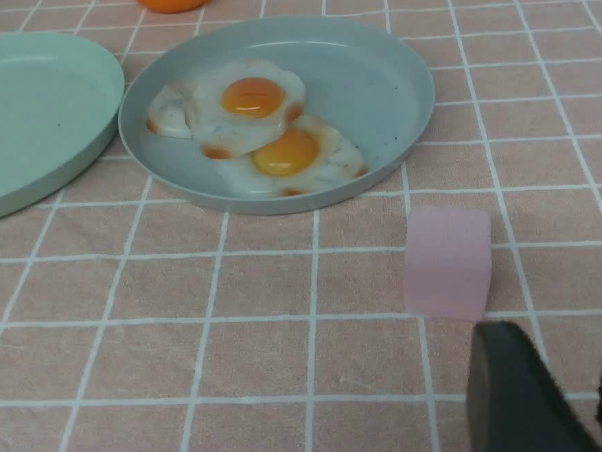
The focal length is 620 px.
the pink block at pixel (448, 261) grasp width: 35 mm
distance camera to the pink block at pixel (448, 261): 256 mm
